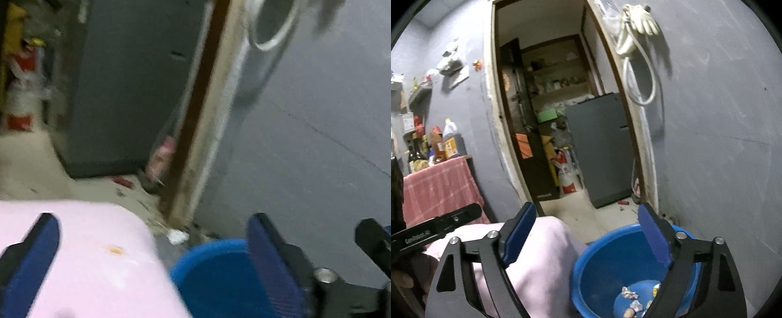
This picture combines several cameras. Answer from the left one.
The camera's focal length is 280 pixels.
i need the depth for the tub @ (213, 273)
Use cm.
45 cm
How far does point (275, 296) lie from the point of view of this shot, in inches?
4 in
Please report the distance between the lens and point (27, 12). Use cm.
117 cm
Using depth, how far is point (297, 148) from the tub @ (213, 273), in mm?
479 mm
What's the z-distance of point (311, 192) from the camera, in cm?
75 cm
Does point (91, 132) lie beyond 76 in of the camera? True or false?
False
